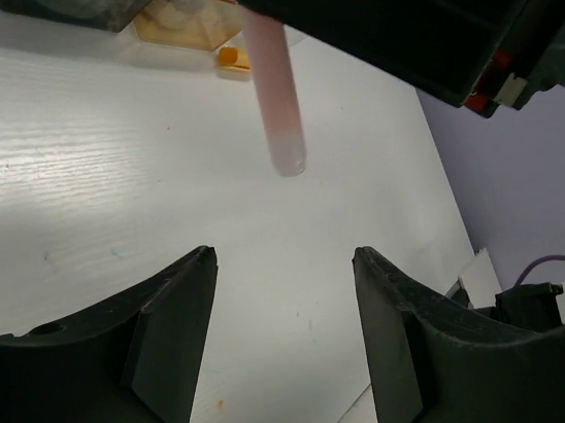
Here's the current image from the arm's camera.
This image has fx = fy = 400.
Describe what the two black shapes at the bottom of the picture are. They are the two fingers of the gripper.
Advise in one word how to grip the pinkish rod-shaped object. Gently
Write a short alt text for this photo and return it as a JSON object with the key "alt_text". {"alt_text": "Wrist-camera view of two black gripper fingers over a pale tabletop, with a pinkish translucent rod and a dark object above them."}
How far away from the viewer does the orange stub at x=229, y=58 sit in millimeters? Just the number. 339
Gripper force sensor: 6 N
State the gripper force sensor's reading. It reads 6 N.
